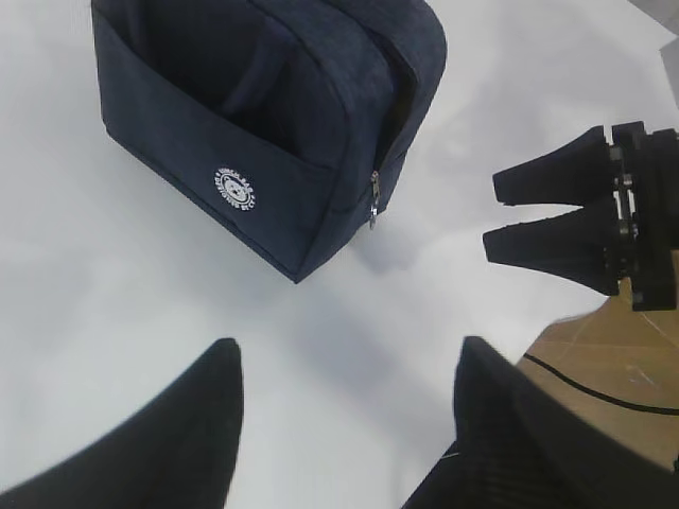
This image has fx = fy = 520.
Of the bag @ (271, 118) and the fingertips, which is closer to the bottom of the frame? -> the fingertips
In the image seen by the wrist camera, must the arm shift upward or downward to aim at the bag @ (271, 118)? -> up
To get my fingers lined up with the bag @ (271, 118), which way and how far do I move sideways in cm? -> left: 4.3
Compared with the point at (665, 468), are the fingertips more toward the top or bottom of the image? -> top
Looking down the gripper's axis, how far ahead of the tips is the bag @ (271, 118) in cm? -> 20.8
